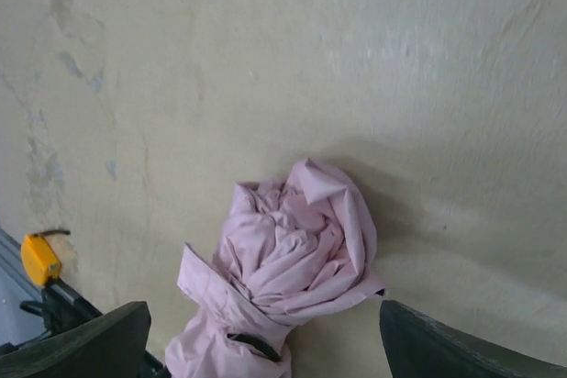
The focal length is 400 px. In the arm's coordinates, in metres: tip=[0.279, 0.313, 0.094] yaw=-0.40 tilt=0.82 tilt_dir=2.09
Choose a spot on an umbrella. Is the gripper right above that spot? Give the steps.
Umbrella: pixel (285, 274)
Where the gripper would land: (315, 272)
Error right in the picture ≈ -0.011 m
Error up in the picture ≈ -0.002 m
Picture right, in the arm's axes = (cos(yaw), sin(yaw)) = (cos(-0.40), sin(-0.40)) = (0.921, -0.389)
Picture up, in the arm's axes = (-sin(yaw), cos(yaw)) = (0.389, 0.921)
Move = error right * picture right + error up * picture up = -0.011 * (0.921, -0.389) + (-0.002) * (0.389, 0.921) = (-0.011, 0.002) m
Goal = tip + move = (0.279, 0.313) + (-0.011, 0.002) = (0.268, 0.315) m
Length of the move = sqrt((-0.011)^2 + 0.002^2) = 0.011 m
Lined up (within 0.02 m)? 0.011 < 0.02, so yes
